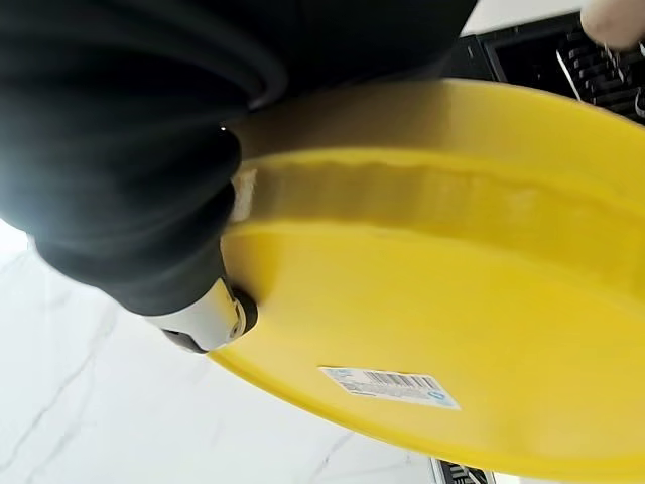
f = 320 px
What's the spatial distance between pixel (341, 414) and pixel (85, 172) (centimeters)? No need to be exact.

20 centimeters

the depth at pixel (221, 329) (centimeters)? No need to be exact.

10 centimeters

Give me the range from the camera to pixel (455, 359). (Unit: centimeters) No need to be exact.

12 centimeters

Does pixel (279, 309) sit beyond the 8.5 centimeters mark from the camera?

yes

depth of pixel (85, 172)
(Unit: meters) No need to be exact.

0.05 meters

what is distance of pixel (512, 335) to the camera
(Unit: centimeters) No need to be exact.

10 centimeters

